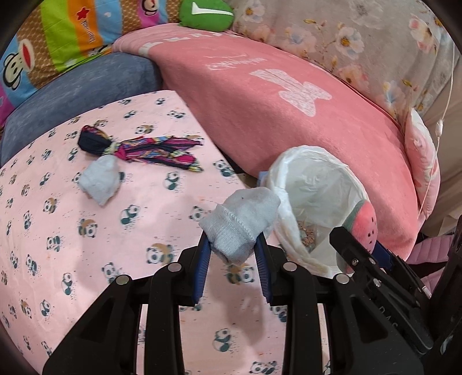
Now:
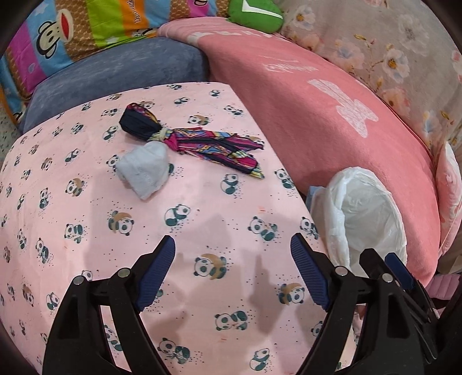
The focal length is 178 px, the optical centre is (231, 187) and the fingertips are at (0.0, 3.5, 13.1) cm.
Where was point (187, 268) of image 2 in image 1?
[141, 258]
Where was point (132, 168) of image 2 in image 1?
[89, 181]
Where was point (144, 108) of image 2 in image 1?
[95, 128]
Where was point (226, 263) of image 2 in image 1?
[172, 250]
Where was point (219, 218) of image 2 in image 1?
[164, 211]
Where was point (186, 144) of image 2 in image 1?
[132, 153]
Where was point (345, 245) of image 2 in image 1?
[290, 221]
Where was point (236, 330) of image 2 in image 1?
[192, 311]
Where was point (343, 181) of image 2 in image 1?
[284, 160]
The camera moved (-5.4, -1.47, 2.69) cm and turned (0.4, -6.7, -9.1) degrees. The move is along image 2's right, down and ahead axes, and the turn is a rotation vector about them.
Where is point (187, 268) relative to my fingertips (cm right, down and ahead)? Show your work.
In image 1: (141, 258)
Lens distortion: too large to triangulate
Estimated depth ~ 17.1 cm
Right of the camera ~ -4.7 cm
Down from the camera ~ 8.7 cm
Offset = (right, down, depth) - fingertips = (-4.7, 8.7, 17.1) - (0.0, 3.5, 13.1) = (-4.7, 5.2, 4.0) cm
Between the fingers? no
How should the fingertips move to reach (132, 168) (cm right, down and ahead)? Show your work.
In image 1: (89, 181)
Lens distortion: too large to triangulate
Estimated depth ~ 17.9 cm
Right of the camera ~ -11.3 cm
Down from the camera ~ -2.1 cm
Offset = (right, down, depth) - fingertips = (-11.3, -2.1, 17.9) - (0.0, 3.5, 13.1) = (-11.3, -5.6, 4.8) cm
Between the fingers? no
